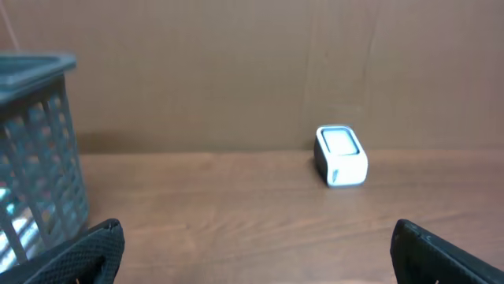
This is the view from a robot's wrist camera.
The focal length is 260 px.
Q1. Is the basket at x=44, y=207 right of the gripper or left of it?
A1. left

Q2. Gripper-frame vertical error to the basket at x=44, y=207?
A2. down by 13.2 centimeters

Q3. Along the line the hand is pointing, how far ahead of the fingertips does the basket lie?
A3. approximately 16.8 centimeters

